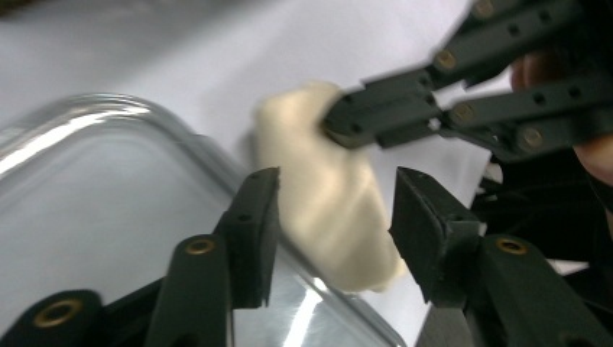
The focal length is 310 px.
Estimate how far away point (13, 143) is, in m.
0.094
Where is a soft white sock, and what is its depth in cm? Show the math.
Position in the image: (334, 223)
Endpoints: (289, 93), (360, 289)
Apparent size = sqrt((360 - 289)^2 + (289 - 93)^2) = 208 px
Real size: about 7.4 cm
Depth = focal length * real size / apparent size = 310 * 7.4 / 208 = 11.0 cm
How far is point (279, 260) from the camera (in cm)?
13.7
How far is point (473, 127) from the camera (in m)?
0.107
